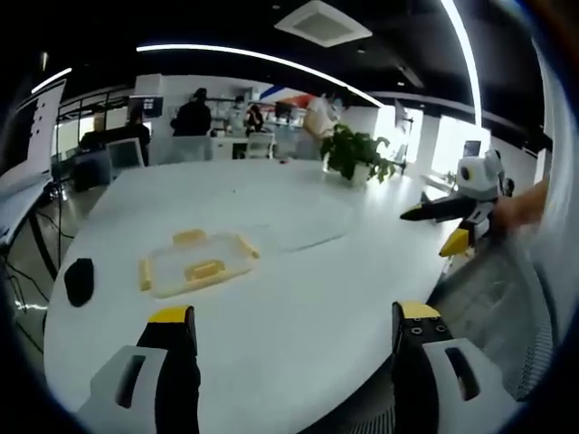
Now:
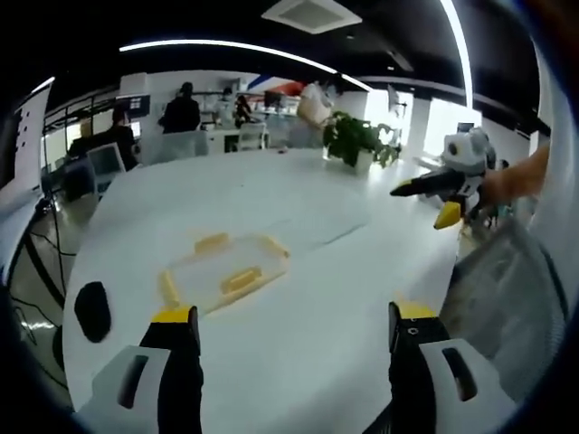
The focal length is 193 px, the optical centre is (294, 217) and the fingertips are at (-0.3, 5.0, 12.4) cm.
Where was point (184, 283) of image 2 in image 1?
[159, 269]
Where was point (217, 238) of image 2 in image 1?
[194, 233]
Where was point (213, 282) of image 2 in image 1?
[184, 271]
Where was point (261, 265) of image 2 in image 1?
[224, 260]
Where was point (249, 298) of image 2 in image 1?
[212, 288]
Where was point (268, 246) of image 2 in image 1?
[238, 245]
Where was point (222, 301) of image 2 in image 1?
[186, 287]
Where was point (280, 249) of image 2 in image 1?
[248, 249]
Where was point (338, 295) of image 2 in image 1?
[297, 297]
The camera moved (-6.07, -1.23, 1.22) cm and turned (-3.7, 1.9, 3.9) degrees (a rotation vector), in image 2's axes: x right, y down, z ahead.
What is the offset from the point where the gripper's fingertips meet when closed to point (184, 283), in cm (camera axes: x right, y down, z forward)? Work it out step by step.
Same point in image 1: (159, 269)
Lens distortion: too large to triangulate
Depth by eye ≈ 22.9 cm
Right of the camera ≈ -15.6 cm
Down from the camera ≈ 9.4 cm
Offset = (right, down, depth) - fingertips = (-15.6, 9.4, 22.9) - (-0.3, 5.0, 12.4) = (-15.3, 4.4, 10.5) cm
Is that point where the fingertips would close? no
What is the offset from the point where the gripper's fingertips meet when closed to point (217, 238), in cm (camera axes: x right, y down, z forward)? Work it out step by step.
Same point in image 1: (194, 233)
Lens distortion: too large to triangulate
Depth by eye ≈ 28.7 cm
Right of the camera ≈ -12.2 cm
Down from the camera ≈ 3.2 cm
Offset = (right, down, depth) - fingertips = (-12.2, 3.2, 28.7) - (-0.3, 5.0, 12.4) = (-11.9, -1.8, 16.3) cm
Is that point where the fingertips would close? no
